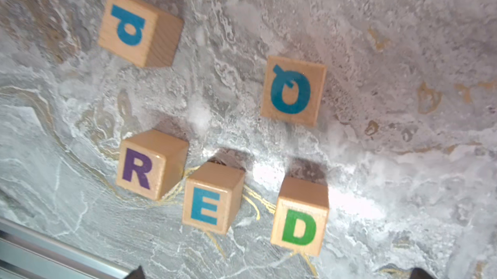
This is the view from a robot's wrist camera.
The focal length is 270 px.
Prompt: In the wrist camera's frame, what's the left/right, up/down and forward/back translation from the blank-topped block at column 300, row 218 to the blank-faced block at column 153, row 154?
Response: 8.6 centimeters left, 3.3 centimeters up, 0.6 centimeters forward

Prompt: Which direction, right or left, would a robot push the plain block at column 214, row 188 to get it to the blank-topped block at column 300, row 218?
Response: right

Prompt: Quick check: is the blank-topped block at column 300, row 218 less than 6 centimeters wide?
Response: yes

